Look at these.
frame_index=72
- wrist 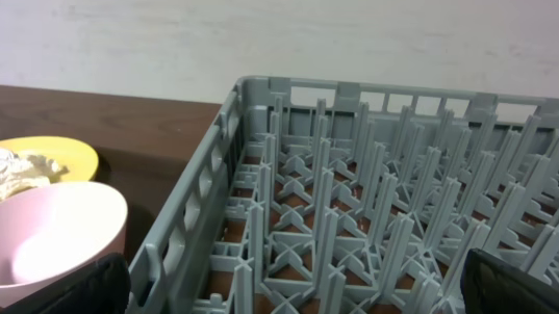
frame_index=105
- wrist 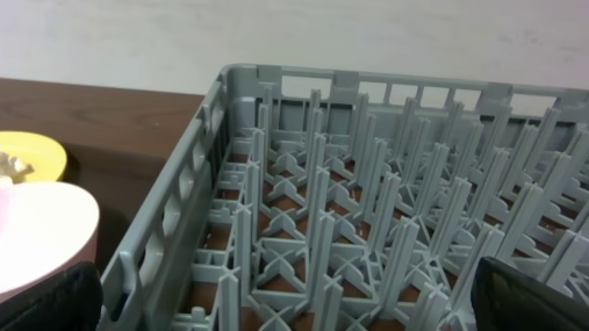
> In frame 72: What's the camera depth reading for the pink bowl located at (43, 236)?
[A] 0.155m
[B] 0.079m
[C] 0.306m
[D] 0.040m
[C] 0.306m
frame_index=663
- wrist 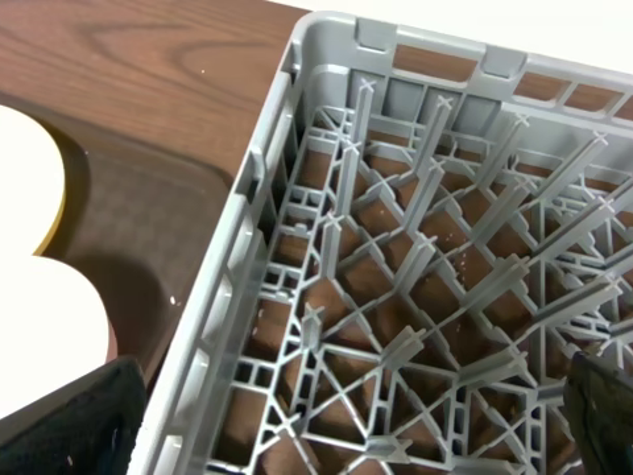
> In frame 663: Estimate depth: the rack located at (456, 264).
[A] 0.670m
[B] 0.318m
[B] 0.318m
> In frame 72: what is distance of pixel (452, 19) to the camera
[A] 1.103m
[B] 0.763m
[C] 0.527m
[C] 0.527m
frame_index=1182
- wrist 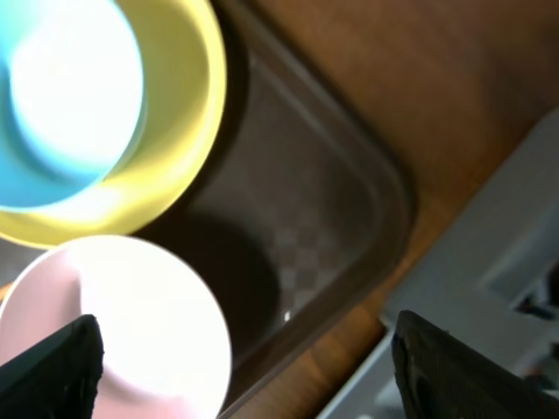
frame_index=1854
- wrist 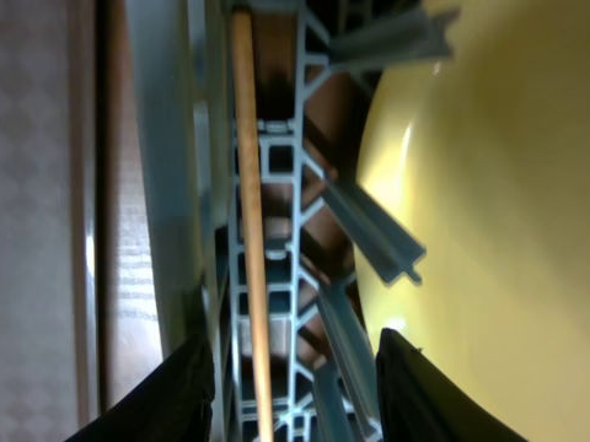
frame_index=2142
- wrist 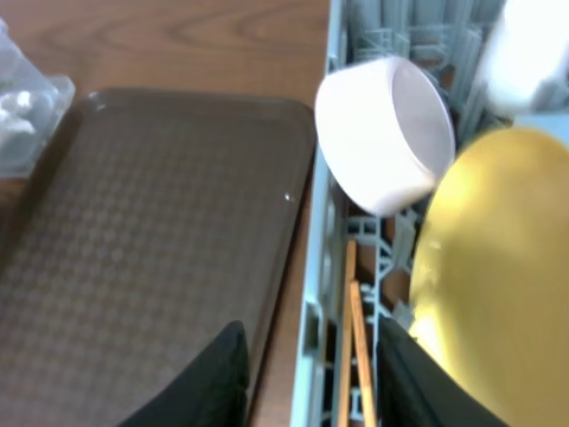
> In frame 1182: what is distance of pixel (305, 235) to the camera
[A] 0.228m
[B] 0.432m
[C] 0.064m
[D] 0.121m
[A] 0.228m
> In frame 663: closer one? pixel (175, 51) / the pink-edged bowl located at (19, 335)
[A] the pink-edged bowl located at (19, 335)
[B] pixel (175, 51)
[A] the pink-edged bowl located at (19, 335)
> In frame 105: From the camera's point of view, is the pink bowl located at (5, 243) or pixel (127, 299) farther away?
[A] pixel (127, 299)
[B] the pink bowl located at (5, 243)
[B] the pink bowl located at (5, 243)
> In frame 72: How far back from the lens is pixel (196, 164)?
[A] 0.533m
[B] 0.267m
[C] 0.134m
[B] 0.267m
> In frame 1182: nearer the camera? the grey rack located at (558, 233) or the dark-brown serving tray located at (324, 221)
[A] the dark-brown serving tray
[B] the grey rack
[B] the grey rack
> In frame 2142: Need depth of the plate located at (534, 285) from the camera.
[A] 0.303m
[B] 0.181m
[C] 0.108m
[B] 0.181m
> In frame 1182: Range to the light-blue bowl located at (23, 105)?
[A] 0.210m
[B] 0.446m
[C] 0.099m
[A] 0.210m
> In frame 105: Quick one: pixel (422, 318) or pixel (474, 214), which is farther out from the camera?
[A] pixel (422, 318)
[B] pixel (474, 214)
[B] pixel (474, 214)
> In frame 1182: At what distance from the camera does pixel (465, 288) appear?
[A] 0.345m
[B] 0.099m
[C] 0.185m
[C] 0.185m
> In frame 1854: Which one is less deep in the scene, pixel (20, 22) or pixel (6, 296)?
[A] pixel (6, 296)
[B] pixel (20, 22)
[B] pixel (20, 22)
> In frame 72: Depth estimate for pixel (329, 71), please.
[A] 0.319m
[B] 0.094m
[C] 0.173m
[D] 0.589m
[D] 0.589m
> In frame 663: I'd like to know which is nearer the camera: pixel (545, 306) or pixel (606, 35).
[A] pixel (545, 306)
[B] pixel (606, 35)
[A] pixel (545, 306)
